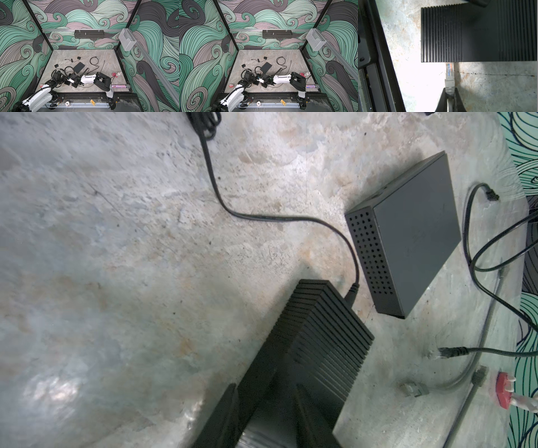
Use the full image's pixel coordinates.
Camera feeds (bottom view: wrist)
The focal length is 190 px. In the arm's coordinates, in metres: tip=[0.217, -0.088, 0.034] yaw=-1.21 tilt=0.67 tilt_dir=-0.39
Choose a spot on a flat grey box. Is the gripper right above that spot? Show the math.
Flat grey box: pixel (413, 228)
Spot straight below the gripper: (256, 386)
Offset right in the image ~ 0.161 m
Offset up in the image ~ 0.101 m
Image right, in the arm's axes = (cos(yaw), sin(yaw)) = (cos(-1.21), sin(-1.21)) = (0.353, -0.936)
Image up, in the arm's axes = (-sin(yaw), cos(yaw)) = (0.936, 0.353)
Move = offset right * image right + offset up * image up = 0.161 * (0.353, -0.936) + 0.101 * (0.936, 0.353) = (0.151, -0.115) m
Goal = tip + move = (0.217, -0.088) + (0.151, -0.115) = (0.368, -0.203) m
Distance to move = sqrt(0.151**2 + (-0.115)**2) = 0.190 m
Lined up (within 0.02 m)? 0.190 >= 0.02, so no
